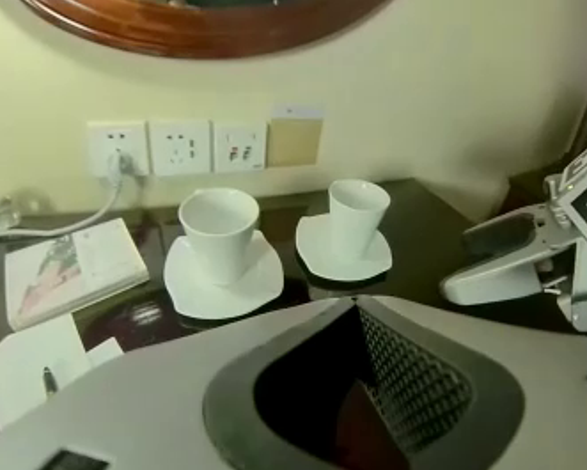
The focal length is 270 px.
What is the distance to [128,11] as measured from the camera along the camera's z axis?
9.67 inches

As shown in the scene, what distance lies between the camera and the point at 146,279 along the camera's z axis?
33.4cm

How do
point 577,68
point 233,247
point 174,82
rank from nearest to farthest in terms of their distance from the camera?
point 233,247 → point 174,82 → point 577,68

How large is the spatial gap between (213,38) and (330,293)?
0.372m

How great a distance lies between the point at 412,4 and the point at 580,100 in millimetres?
1610

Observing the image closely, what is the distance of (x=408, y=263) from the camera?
1.304 ft

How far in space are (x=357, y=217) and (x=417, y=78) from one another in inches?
15.09

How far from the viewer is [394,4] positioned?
0.345 metres

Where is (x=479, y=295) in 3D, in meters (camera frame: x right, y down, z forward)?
(0.143, 0.056, 0.185)

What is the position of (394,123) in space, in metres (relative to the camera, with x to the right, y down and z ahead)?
(0.218, -0.241, 0.521)

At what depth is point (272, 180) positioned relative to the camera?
505mm

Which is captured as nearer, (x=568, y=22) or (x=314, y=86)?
(x=314, y=86)

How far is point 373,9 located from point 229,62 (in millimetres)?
271

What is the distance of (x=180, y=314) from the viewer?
1.011ft

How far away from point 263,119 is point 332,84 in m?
0.140

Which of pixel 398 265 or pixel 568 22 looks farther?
pixel 568 22

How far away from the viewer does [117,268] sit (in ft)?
1.053

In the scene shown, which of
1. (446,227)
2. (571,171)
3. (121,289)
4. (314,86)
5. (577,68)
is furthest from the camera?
(577,68)

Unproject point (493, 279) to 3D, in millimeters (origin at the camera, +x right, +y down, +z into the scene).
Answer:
(149, 42, 174)

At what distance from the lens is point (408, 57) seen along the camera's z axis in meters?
0.427

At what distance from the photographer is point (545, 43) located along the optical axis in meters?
0.518

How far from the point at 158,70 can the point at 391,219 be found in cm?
46.2

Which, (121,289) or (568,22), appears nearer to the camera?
(121,289)
